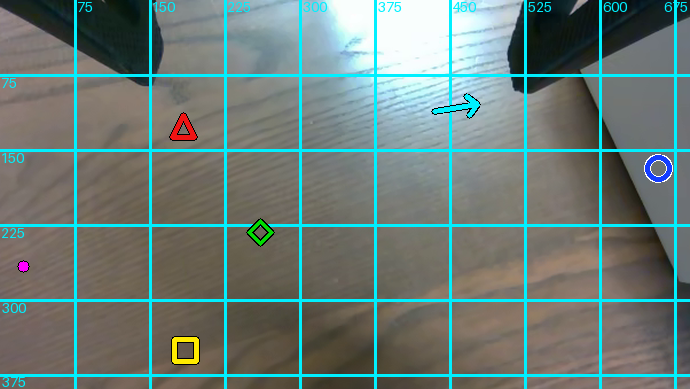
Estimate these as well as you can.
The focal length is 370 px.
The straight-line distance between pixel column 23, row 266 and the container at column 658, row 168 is 17.3 inches.
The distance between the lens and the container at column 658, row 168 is 8.8 inches.
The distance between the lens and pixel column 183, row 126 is 10.9 inches.
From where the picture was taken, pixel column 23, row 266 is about 10.8 inches away.
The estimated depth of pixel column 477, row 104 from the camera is 10.6 inches.
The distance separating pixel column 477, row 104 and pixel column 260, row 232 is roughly 7.1 inches.
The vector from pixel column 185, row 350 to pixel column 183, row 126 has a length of 6.4 inches.
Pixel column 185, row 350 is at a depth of 10.4 inches.
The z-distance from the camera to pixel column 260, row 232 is 10.6 inches.
